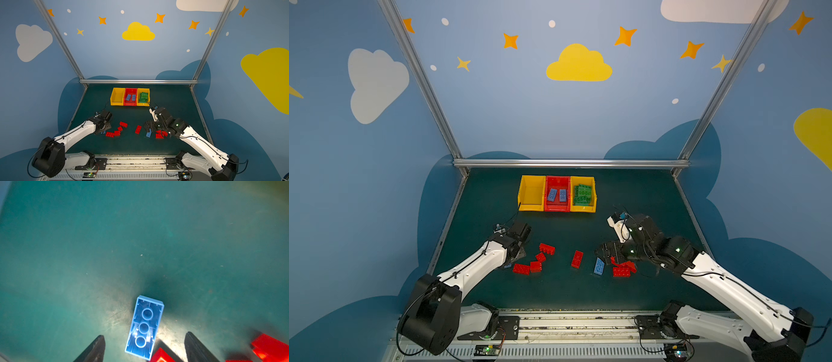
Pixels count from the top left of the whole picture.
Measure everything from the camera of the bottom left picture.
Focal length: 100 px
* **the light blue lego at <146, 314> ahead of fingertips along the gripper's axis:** 28 millimeters
